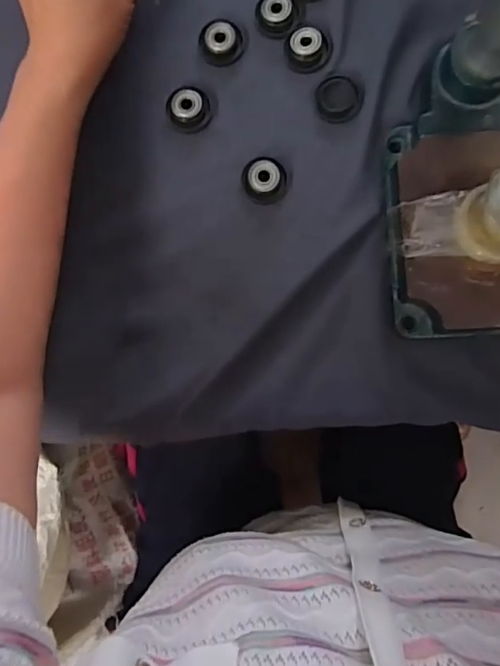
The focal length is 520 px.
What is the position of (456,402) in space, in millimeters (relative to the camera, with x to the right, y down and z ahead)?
(142, 48, 357)

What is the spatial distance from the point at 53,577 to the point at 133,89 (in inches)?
14.84

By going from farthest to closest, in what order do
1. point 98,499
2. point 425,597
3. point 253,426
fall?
point 98,499, point 253,426, point 425,597

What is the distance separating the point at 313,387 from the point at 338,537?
0.105 meters

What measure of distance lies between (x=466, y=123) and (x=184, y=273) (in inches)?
8.31

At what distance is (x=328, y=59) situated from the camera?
371mm

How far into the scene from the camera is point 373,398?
35.7 cm

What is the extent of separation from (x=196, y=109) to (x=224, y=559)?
301 mm

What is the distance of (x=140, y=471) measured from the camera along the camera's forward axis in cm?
45.7

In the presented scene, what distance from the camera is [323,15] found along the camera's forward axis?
1.225 feet

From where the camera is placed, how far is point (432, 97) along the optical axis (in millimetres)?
347

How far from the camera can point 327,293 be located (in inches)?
14.08

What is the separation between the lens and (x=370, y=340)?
13.94 inches

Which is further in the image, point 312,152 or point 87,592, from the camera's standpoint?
point 87,592

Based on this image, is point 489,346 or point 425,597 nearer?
point 425,597

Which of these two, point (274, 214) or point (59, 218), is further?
point (274, 214)

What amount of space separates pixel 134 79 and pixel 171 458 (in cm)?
30.0

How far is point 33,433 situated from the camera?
30.8 centimetres

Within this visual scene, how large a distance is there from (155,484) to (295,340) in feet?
0.632

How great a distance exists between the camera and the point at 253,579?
0.959ft

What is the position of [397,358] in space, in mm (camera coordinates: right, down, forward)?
(100, 17, 352)

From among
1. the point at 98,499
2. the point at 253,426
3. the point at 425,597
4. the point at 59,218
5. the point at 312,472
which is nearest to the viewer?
the point at 425,597

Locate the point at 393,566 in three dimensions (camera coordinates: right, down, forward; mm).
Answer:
(87, 141, 313)
